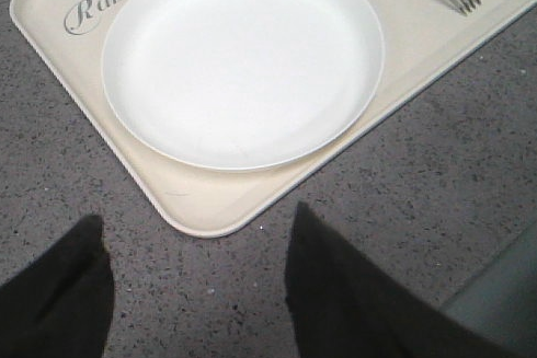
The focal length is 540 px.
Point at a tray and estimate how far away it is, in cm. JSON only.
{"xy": [65, 7], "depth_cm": 41.7}
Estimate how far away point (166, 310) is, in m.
0.286
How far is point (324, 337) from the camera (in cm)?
9.8
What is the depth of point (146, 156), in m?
0.336
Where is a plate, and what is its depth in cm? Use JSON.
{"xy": [242, 60], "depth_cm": 36.3}
